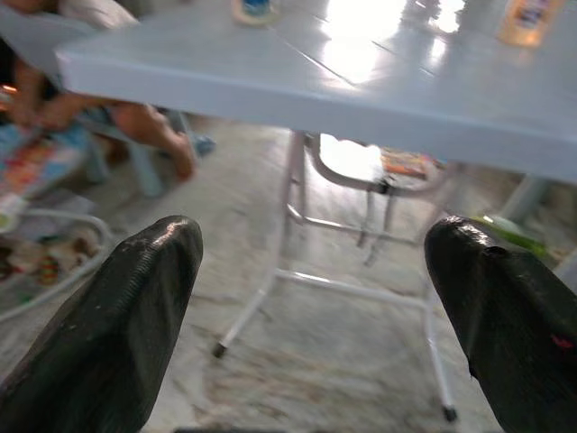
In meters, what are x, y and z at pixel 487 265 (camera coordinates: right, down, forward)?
(0.039, 0.010, 0.074)

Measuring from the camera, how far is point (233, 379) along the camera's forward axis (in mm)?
883

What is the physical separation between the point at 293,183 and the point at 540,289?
0.834 meters

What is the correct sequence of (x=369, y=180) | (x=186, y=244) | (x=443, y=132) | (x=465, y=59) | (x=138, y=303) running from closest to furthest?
1. (x=138, y=303)
2. (x=186, y=244)
3. (x=443, y=132)
4. (x=465, y=59)
5. (x=369, y=180)

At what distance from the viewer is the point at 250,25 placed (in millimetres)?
473

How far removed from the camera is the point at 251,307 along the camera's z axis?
1.007 metres

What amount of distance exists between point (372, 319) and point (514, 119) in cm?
79.5

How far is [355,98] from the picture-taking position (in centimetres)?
31.2

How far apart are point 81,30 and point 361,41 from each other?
777 millimetres

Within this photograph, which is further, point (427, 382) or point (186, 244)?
point (427, 382)

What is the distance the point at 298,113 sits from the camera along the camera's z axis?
0.319 m

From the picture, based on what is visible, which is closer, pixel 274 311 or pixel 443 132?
pixel 443 132

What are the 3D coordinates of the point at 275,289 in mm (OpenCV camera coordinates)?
(-49, 213, 1067)

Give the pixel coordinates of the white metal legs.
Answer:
[278, 236]

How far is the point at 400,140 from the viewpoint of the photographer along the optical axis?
12.30 inches

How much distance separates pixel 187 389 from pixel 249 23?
2.585 ft

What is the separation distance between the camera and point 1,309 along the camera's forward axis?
0.965 m

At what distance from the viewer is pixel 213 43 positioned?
40.6cm
